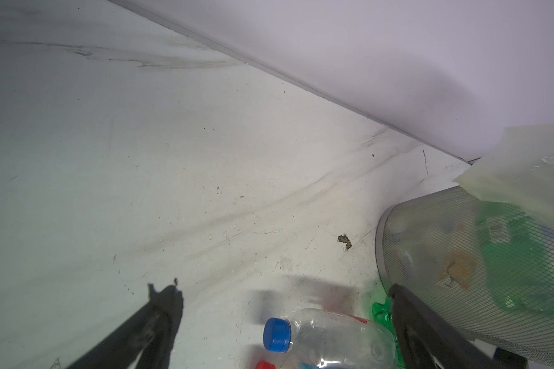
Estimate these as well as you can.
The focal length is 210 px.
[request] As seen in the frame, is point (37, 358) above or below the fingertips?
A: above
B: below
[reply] B: below
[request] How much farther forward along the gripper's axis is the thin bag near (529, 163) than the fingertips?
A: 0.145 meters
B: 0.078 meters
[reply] A: 0.145 meters
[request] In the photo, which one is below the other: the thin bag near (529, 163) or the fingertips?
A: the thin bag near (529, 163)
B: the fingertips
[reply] B: the fingertips
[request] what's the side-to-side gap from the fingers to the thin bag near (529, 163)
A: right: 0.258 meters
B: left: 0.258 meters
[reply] A: right: 0.258 meters
